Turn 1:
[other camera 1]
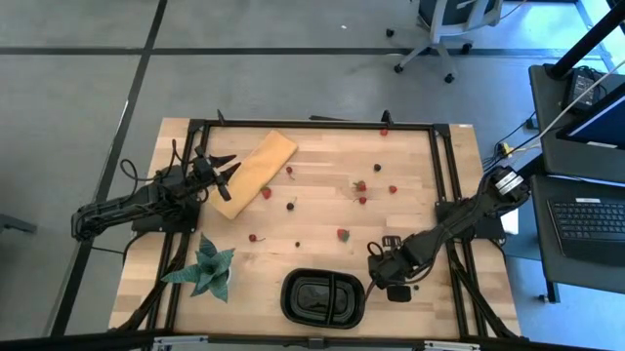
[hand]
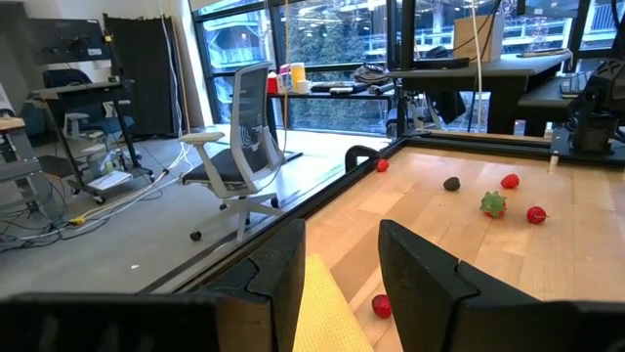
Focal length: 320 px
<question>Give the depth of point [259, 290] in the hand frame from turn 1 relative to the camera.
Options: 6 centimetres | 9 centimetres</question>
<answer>6 centimetres</answer>
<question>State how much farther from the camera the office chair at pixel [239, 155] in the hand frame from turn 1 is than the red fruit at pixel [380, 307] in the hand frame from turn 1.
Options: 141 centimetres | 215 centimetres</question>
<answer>141 centimetres</answer>
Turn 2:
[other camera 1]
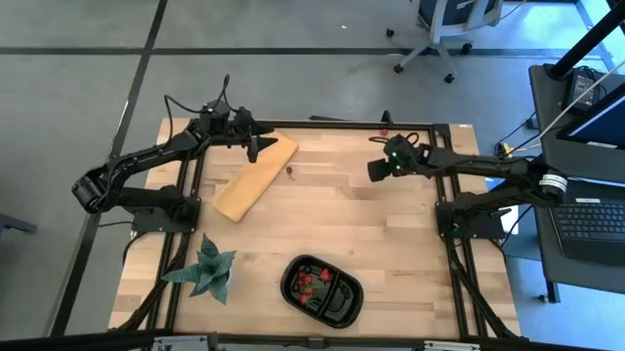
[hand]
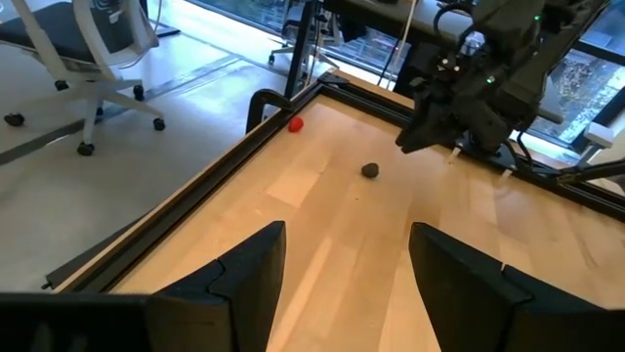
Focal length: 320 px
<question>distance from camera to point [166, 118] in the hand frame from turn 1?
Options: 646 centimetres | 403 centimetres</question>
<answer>403 centimetres</answer>
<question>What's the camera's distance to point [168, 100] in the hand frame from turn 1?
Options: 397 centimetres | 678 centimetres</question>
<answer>397 centimetres</answer>
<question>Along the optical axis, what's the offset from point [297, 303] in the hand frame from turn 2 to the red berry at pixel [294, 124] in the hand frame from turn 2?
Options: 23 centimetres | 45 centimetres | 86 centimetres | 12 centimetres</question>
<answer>23 centimetres</answer>
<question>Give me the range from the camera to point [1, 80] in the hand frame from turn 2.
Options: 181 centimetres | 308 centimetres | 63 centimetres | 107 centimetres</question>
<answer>181 centimetres</answer>
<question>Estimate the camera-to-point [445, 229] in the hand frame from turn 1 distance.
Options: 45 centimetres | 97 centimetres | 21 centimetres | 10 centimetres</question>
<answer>45 centimetres</answer>
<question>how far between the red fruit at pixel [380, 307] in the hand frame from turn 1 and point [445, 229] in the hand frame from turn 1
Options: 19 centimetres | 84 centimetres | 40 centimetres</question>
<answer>19 centimetres</answer>
